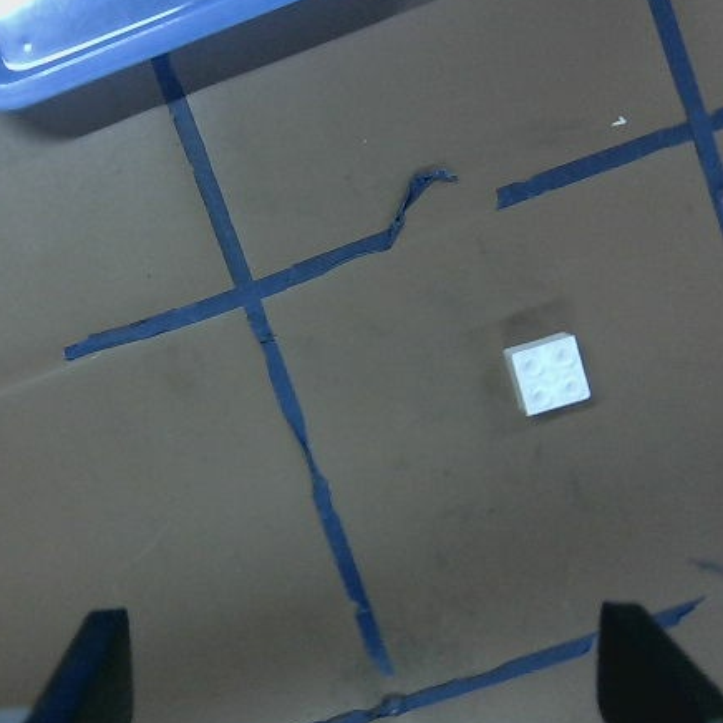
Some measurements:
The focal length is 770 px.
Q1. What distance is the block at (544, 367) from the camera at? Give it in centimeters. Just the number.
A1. 37.4

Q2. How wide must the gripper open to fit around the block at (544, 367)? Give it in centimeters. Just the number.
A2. 3.5

